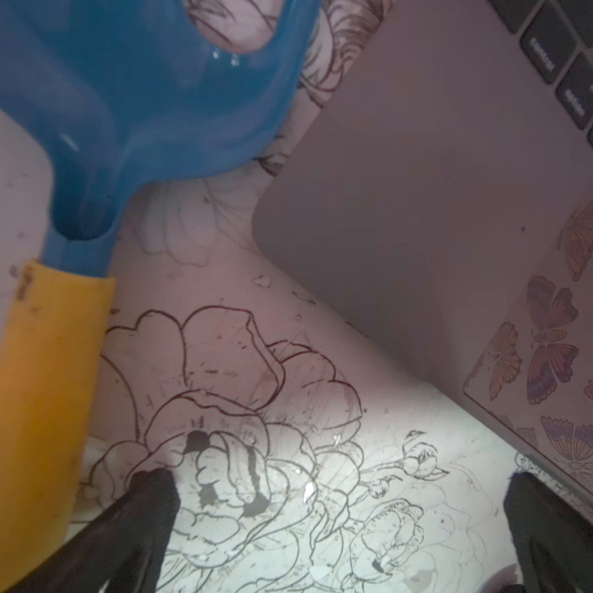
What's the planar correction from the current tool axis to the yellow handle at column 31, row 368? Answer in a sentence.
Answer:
Before approaching the yellow handle, the arm must first move 0.07 metres to the left and 0.04 metres up.
